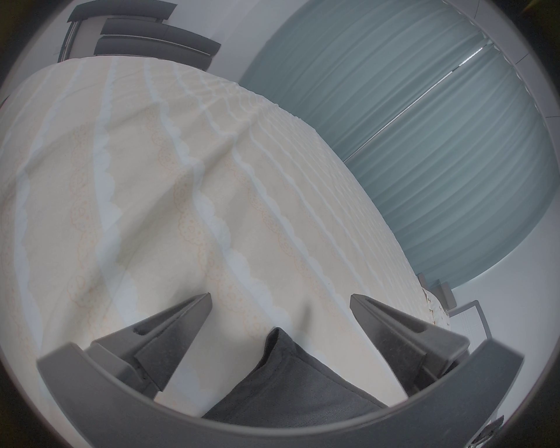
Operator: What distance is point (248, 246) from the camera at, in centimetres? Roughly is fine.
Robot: 12 centimetres
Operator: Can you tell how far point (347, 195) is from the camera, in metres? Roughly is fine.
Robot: 0.45 metres
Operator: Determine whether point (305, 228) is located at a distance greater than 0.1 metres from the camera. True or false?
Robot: true
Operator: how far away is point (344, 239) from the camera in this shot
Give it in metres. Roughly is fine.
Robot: 0.26 metres
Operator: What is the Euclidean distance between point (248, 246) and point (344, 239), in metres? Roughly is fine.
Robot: 0.20 metres
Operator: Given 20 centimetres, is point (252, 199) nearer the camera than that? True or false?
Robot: true
